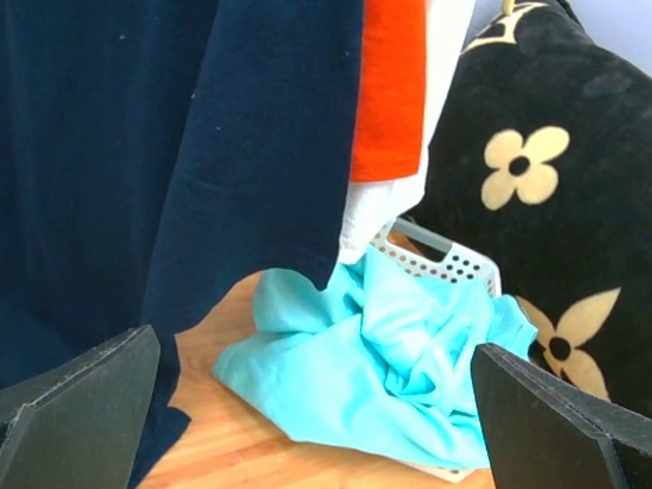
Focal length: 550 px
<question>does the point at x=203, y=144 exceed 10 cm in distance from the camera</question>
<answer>yes</answer>
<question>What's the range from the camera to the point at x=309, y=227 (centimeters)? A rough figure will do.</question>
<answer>approx. 31 cm</answer>
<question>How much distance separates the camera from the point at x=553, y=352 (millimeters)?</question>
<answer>approx. 640 mm</answer>
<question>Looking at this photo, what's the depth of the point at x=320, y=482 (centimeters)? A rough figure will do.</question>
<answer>approx. 48 cm</answer>
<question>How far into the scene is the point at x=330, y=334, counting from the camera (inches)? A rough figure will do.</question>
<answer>approx. 18 in</answer>
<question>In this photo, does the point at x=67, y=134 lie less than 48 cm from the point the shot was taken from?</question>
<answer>yes</answer>
